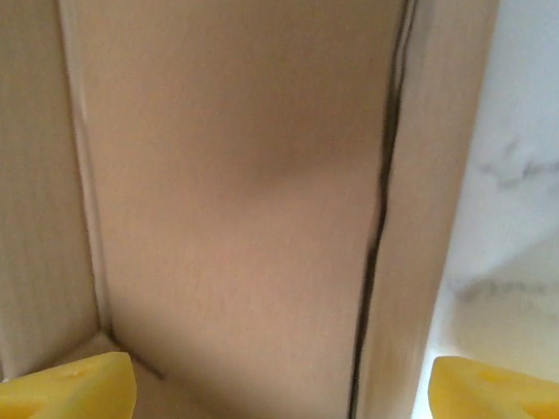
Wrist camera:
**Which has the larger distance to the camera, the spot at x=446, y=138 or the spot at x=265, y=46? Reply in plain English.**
I'd go with the spot at x=265, y=46.

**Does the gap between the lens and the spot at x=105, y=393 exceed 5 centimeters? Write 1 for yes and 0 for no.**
1

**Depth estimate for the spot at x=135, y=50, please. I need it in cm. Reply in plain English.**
The depth is 14.4 centimeters.

